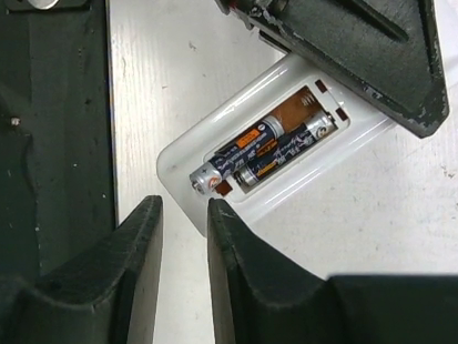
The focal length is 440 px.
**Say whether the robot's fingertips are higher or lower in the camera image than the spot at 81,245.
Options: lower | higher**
higher

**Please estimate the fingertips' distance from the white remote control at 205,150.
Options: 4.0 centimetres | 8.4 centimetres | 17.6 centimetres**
4.0 centimetres

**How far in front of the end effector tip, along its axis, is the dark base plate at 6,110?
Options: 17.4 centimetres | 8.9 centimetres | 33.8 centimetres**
17.4 centimetres

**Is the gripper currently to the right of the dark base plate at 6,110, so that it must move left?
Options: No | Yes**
Yes

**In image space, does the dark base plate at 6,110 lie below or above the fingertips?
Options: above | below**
above

